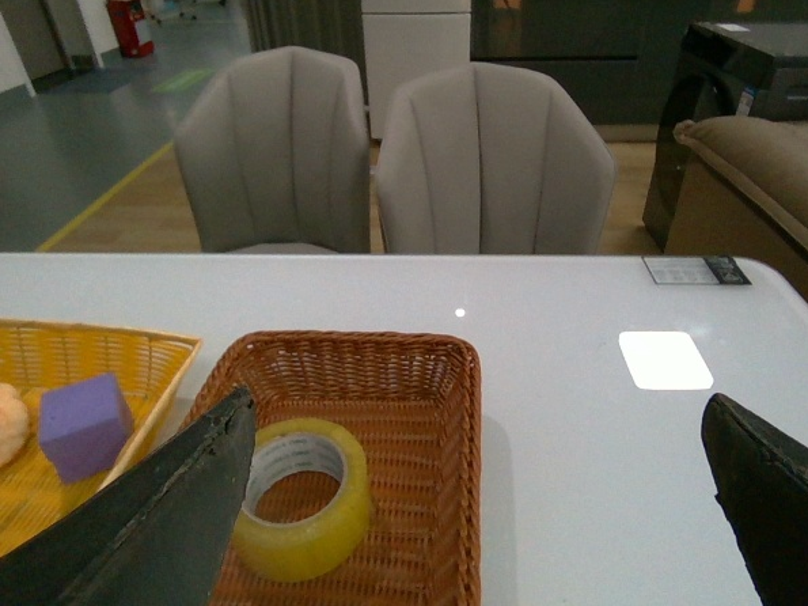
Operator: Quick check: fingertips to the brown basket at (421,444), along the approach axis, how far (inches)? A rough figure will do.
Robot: 11 in in the pointing direction.
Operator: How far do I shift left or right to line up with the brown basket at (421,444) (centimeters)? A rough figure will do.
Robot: I'd say 2 cm to the left.
